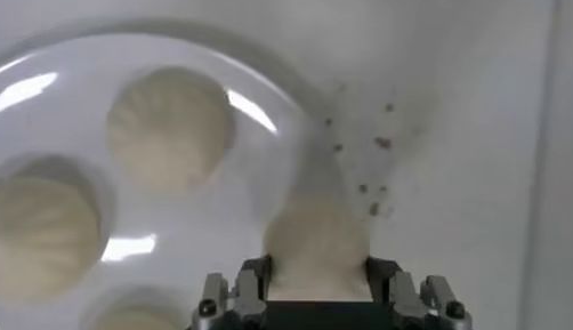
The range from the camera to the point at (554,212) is 14 inches.
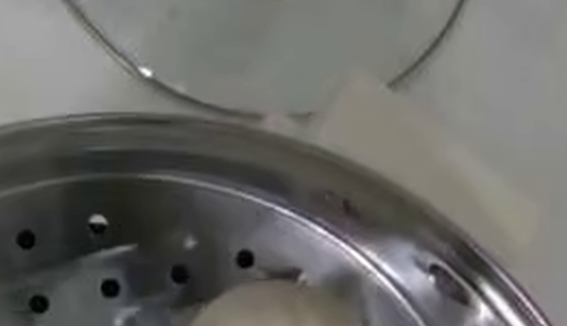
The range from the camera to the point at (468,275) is 9 inches.
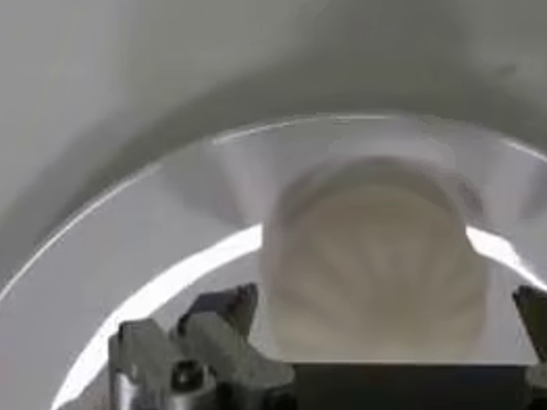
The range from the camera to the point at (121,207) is 10 inches.
